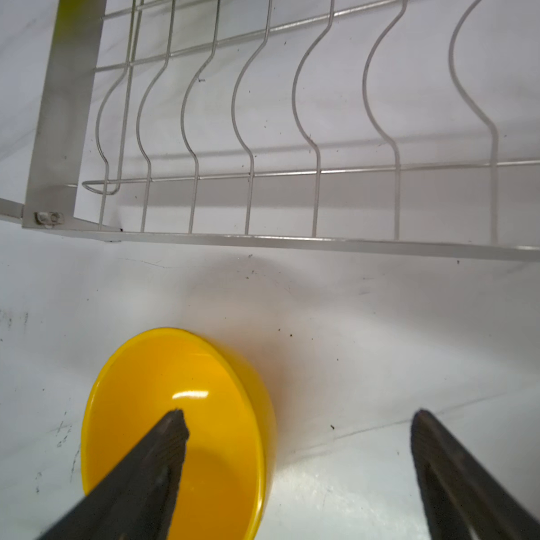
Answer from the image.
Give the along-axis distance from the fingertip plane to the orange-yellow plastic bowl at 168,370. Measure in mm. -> 77 mm.
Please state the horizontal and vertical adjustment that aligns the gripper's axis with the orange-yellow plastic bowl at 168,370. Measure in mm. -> 76 mm left / 56 mm down.
